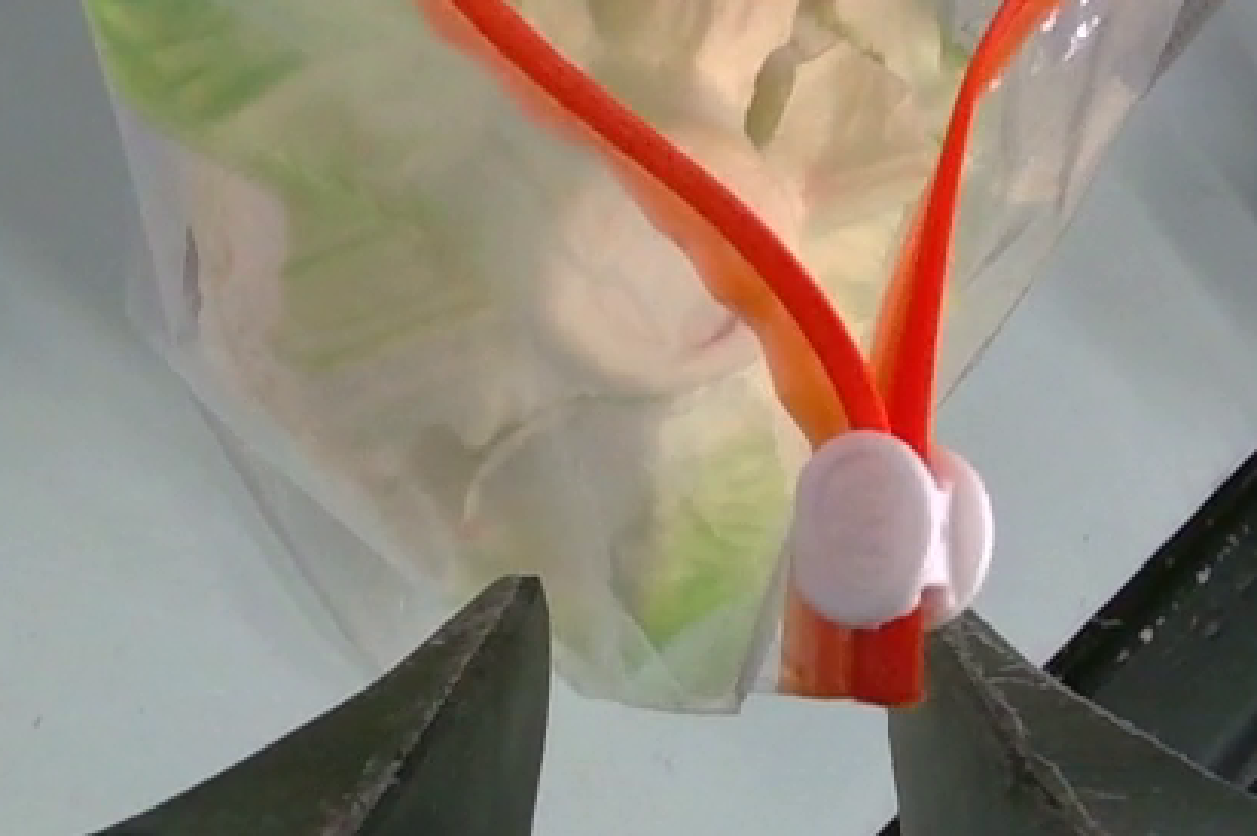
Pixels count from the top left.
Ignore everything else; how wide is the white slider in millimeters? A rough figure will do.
18 millimetres.
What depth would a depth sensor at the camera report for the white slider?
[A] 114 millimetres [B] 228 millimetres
A
